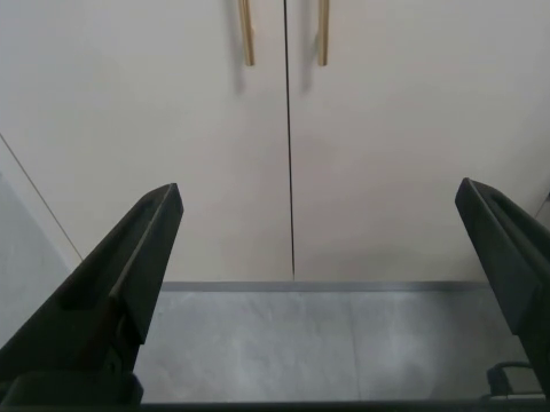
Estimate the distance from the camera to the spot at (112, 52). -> 0.408 metres
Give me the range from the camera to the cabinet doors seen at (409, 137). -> 0.468 metres
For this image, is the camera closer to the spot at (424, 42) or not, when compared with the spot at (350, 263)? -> yes
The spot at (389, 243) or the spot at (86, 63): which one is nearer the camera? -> the spot at (86, 63)
